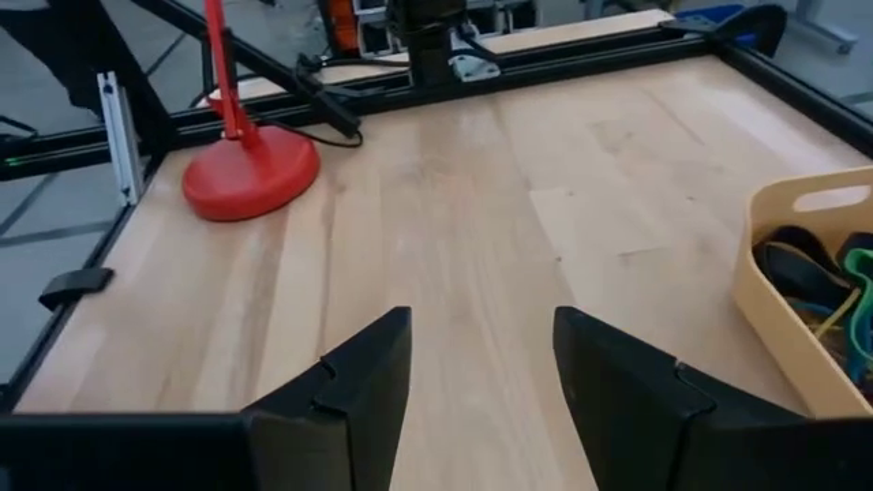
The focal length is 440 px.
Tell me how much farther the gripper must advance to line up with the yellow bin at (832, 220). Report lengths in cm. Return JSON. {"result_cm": 18.0}
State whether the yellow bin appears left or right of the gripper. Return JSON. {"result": "right"}
